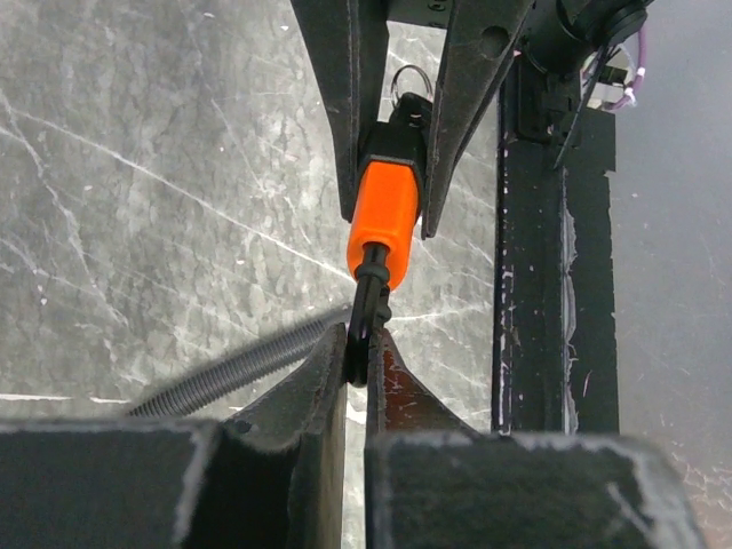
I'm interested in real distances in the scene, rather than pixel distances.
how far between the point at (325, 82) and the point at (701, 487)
around 51.0 centimetres
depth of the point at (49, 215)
around 38.7 centimetres
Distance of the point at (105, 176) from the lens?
around 40.0 centimetres
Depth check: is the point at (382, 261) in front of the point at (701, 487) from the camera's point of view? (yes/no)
yes
